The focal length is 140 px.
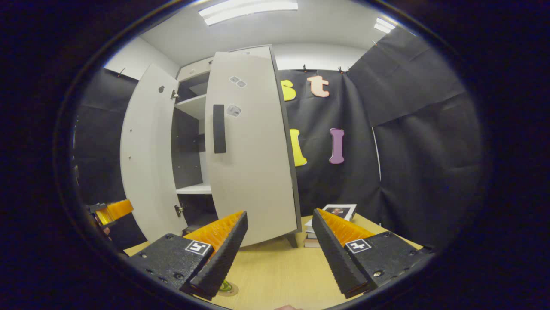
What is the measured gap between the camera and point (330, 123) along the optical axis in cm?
92.6

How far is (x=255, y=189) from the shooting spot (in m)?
0.415

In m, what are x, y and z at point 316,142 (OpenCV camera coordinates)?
(0.277, -0.123, 0.917)

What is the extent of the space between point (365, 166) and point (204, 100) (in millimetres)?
1129

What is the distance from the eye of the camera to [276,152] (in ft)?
1.475

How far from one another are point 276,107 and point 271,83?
0.126 meters

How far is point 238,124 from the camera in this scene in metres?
0.402

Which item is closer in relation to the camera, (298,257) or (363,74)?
(298,257)

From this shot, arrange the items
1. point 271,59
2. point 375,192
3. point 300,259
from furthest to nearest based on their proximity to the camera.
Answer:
point 375,192 → point 271,59 → point 300,259

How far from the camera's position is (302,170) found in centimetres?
90.4

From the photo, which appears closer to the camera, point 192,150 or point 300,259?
point 300,259

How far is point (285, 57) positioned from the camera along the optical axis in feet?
3.570

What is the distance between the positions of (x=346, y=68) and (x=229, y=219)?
1680mm

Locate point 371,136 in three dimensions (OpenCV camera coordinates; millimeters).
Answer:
(755, -197, 880)

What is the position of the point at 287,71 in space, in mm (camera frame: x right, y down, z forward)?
(101, -875, 997)

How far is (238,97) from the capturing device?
1.325 ft

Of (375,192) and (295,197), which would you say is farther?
(375,192)

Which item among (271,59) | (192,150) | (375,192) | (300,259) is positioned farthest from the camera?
(375,192)

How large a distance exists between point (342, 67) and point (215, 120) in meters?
1.480

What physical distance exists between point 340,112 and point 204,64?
3.257 feet

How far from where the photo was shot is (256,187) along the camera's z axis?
16.44 inches

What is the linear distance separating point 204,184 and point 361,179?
1056mm

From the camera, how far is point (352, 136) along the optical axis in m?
0.918
